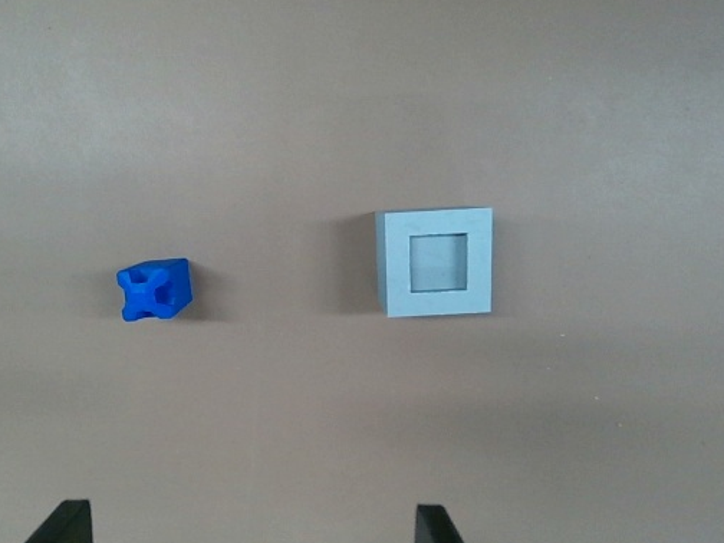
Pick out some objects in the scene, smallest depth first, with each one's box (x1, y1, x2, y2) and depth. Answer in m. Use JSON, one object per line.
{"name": "blue plastic block", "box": [375, 208, 493, 317], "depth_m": 0.478}
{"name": "blue plastic block", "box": [116, 259, 192, 322], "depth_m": 0.491}

